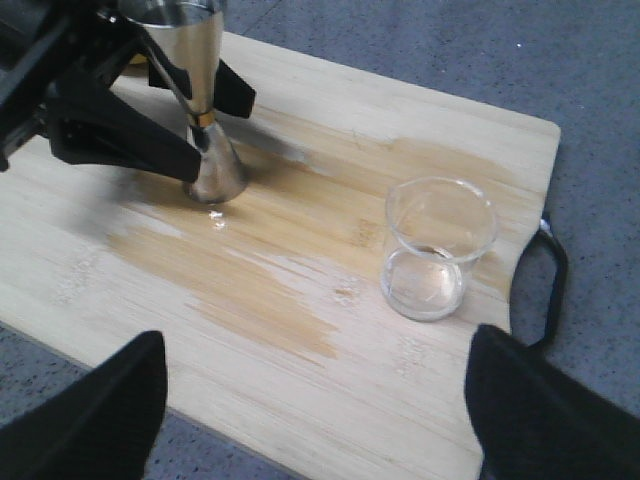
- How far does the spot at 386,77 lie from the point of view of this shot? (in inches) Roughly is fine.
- 15 inches
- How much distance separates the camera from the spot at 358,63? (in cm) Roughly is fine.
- 42 centimetres
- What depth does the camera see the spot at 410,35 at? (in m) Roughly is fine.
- 0.44 metres
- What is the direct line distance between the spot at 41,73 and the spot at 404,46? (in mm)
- 303 millimetres
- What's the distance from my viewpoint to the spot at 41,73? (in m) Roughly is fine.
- 0.22 metres
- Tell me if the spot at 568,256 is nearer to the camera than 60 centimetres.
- yes
